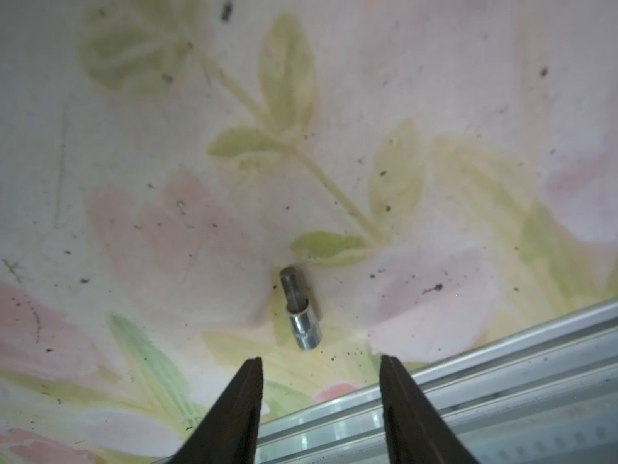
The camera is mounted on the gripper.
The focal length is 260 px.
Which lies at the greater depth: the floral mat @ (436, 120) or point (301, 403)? point (301, 403)
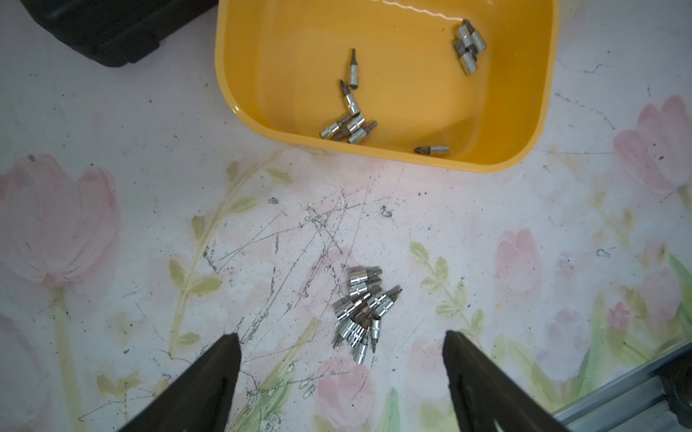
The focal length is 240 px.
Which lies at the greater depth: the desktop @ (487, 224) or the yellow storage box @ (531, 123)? desktop
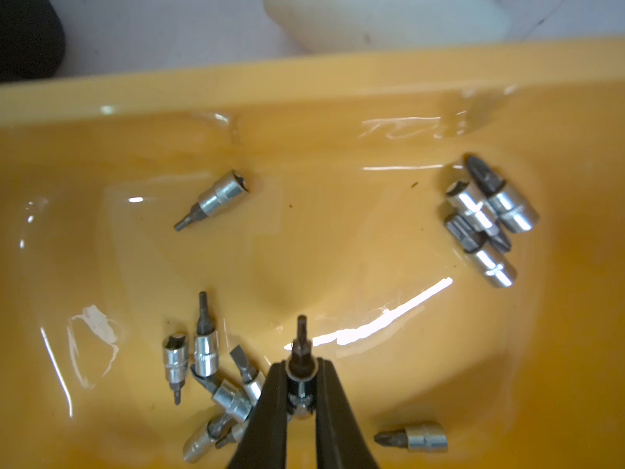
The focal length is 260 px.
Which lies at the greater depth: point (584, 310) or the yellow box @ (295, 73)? point (584, 310)
